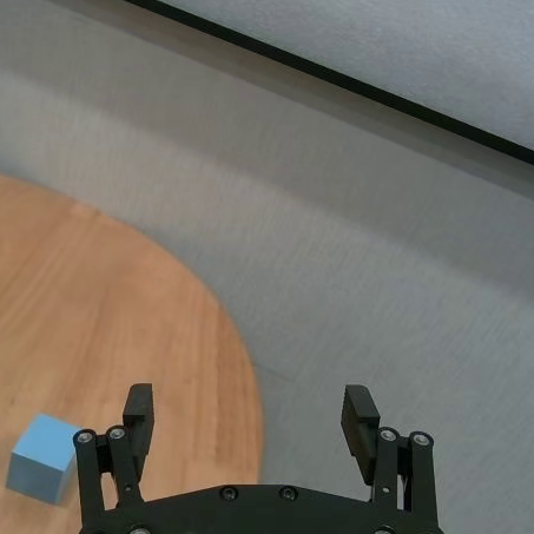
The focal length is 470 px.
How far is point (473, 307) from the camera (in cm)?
51.8
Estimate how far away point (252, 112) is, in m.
0.501
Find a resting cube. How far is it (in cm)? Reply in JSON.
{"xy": [41, 466], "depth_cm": 24.3}
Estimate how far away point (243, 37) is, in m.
0.455
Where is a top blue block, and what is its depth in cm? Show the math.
Location: (46, 443)
Edges: (39, 463), (56, 418)
Size in the image = √((56 - 39)² + (463 - 418)²) = 48 px
Physical size ≈ 2.7 cm
Distance from the camera = focal length · physical size / size in the image = 470 · 2.7 / 48 = 26.4 cm
